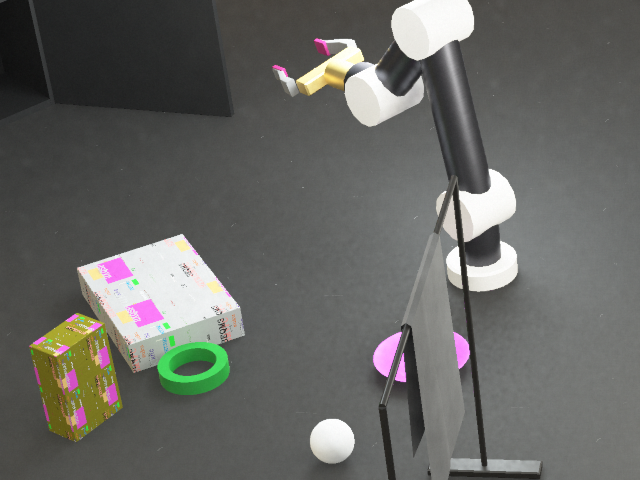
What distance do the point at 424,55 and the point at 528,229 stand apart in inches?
17.84

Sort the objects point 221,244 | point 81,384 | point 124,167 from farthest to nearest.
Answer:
point 124,167 > point 221,244 > point 81,384

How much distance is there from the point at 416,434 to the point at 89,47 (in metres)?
1.731

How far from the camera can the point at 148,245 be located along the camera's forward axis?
3410 millimetres

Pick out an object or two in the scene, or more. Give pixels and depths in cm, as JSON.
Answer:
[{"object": "ball", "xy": [332, 441], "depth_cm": 287.4}, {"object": "box", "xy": [159, 301], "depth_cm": 325.2}]

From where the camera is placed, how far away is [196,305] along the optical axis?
322.7 centimetres

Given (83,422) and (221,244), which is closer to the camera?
(83,422)

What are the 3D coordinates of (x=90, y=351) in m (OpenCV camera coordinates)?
(-0.343, 0.167, 3.014)

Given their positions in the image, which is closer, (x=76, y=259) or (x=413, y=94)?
(x=413, y=94)

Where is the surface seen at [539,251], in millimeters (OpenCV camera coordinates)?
(364, 19, 3339)

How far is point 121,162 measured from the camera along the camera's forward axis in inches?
149.61

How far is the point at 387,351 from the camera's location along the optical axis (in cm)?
311.8

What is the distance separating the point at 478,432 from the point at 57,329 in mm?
663

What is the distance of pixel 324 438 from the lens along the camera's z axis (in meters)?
2.877

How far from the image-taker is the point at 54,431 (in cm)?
306.5

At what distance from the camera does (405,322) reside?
231.6 centimetres

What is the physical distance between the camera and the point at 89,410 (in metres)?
3.044

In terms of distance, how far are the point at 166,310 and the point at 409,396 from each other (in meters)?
0.918
